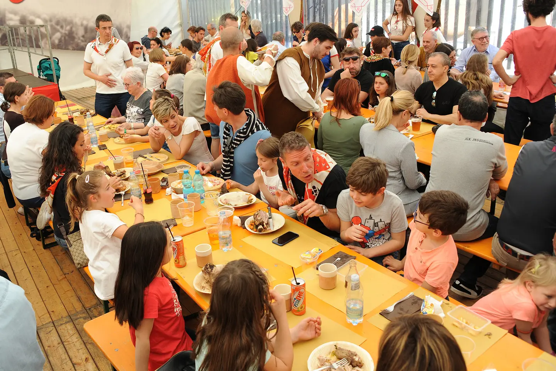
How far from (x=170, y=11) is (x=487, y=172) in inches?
581

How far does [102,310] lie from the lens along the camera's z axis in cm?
364

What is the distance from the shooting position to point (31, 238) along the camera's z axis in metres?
4.93

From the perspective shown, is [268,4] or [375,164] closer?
[375,164]

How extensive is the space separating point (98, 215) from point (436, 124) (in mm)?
3739

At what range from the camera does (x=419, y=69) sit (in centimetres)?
686

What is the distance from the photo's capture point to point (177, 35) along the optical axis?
631 inches

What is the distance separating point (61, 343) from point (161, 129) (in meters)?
2.22

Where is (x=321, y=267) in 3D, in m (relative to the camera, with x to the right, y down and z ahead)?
(0.23, 0.43, 2.27)

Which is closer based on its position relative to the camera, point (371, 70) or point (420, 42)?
point (371, 70)

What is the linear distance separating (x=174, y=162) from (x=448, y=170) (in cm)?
261

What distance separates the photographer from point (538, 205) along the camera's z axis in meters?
2.76

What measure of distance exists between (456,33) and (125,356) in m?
8.45

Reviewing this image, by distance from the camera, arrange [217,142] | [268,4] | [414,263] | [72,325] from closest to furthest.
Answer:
[414,263] → [72,325] → [217,142] → [268,4]

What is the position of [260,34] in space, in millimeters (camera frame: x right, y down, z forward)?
(-460, -3872, 11023)

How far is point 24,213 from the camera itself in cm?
512

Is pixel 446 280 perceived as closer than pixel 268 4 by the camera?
Yes

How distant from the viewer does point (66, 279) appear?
13.5ft

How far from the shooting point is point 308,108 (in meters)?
4.80

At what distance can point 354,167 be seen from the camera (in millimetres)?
2648

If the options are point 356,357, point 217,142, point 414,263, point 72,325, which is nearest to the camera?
point 356,357

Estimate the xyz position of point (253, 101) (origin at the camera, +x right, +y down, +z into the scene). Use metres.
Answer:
(-0.28, -0.95, 4.86)

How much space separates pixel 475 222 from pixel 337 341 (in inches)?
70.6
